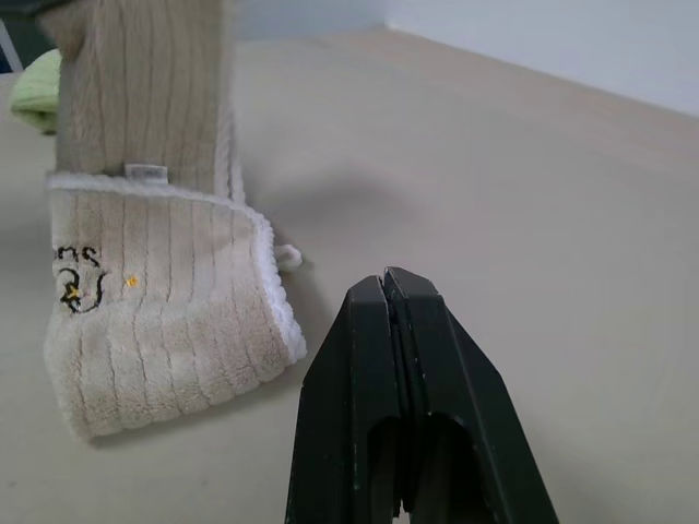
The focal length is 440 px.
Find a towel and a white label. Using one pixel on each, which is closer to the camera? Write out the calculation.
Towel: at (27, 90), depth ≈ 41.2 cm
White label: at (137, 171), depth ≈ 24.1 cm
Depths: 24.1 < 41.2
Closer to the camera: white label
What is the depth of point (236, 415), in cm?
16.8
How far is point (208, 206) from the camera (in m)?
0.235
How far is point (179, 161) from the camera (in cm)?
24.9
